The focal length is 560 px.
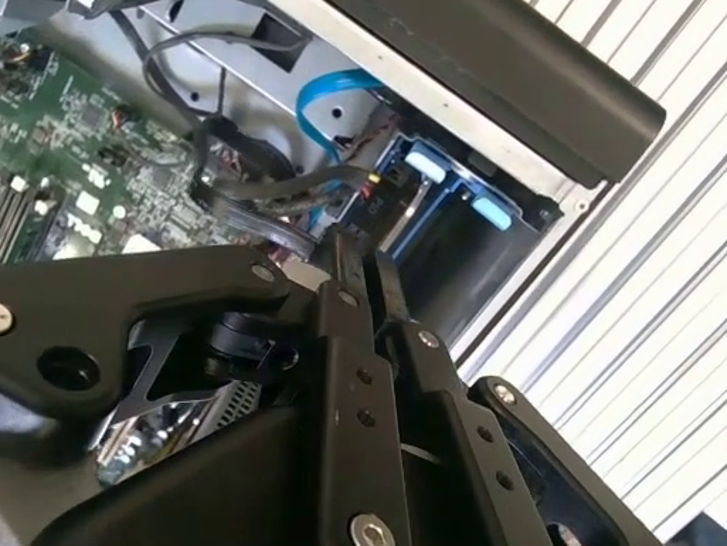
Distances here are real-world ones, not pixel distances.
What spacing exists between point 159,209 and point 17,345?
1.052 ft

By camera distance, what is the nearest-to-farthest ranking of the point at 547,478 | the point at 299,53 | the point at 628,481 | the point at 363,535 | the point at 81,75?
the point at 363,535 → the point at 547,478 → the point at 299,53 → the point at 81,75 → the point at 628,481

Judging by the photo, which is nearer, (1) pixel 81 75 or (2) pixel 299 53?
(2) pixel 299 53

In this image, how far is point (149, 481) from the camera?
0.216ft

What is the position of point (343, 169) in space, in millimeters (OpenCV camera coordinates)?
(-8, -39, 214)

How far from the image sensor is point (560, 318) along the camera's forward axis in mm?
403

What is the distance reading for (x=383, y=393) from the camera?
92 mm

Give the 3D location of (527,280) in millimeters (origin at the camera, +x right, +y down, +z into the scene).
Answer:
(63, 3, 220)

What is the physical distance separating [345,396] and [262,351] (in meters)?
0.029

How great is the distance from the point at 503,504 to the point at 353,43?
0.538ft

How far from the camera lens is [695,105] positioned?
1.155 ft

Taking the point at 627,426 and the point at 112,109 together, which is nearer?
the point at 112,109

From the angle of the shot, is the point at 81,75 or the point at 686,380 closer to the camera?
the point at 81,75

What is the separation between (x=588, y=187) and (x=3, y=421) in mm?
194

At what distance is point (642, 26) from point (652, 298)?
0.174 m

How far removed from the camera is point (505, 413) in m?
0.115

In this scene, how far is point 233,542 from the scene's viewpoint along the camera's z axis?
0.064 metres

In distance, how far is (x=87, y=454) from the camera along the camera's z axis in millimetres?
70

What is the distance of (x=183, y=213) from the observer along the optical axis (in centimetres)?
36.9

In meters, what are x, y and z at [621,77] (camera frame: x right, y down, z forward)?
(0.091, -0.069, 0.203)

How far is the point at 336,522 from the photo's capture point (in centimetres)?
6.4

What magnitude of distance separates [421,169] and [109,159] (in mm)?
242

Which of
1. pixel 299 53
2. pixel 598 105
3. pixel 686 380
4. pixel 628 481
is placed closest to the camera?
pixel 598 105
